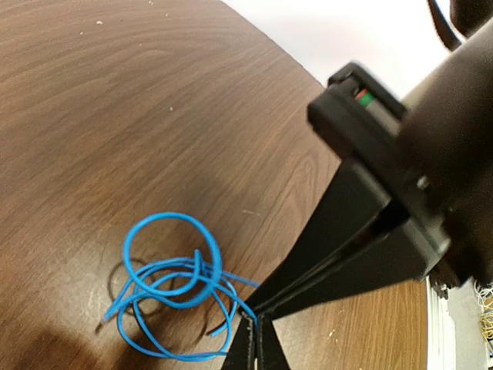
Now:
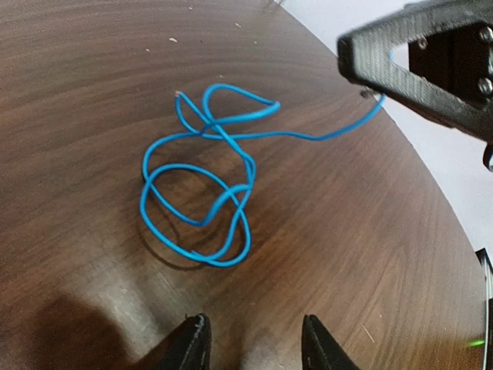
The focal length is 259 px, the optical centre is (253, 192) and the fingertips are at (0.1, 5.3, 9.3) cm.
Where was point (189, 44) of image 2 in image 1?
[113, 24]
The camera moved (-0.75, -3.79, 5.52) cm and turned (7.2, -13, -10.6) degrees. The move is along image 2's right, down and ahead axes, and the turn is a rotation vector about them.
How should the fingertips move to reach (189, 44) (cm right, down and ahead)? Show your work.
Same point in image 1: (113, 24)
Lens distortion: too large to triangulate
Estimated depth ≈ 18.9 cm
Right of the camera ≈ -5.3 cm
Down from the camera ≈ -12.4 cm
From the fingertips = (right, down, depth) - fingertips = (-5.3, -12.4, 18.9) - (0.1, 5.3, 9.3) = (-5.4, -17.7, 9.6) cm
Would closing now pinch that exact spot? no
